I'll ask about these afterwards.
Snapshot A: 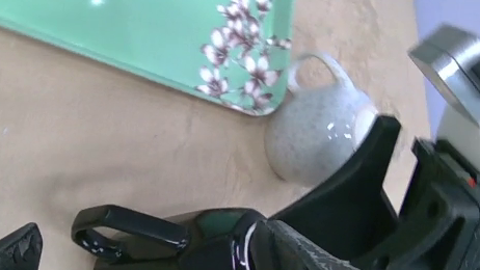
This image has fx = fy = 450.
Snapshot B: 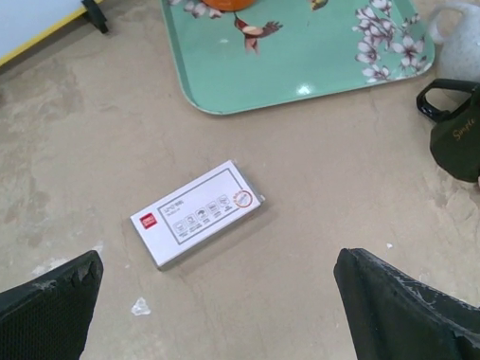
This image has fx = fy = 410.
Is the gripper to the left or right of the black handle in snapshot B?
Left
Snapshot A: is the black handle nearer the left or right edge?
Left
